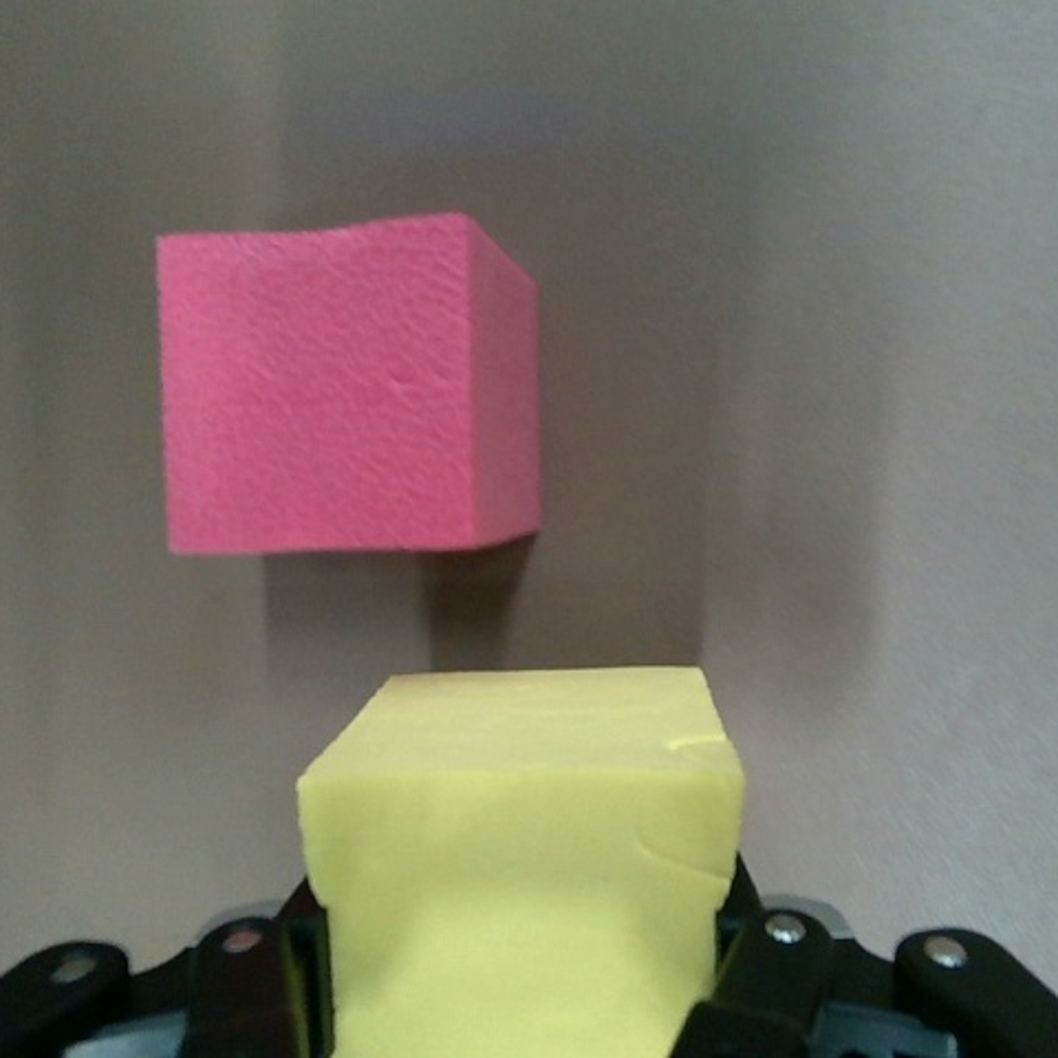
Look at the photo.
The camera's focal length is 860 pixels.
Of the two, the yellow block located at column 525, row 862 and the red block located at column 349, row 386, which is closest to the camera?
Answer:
The yellow block
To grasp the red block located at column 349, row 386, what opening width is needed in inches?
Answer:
3.0 inches
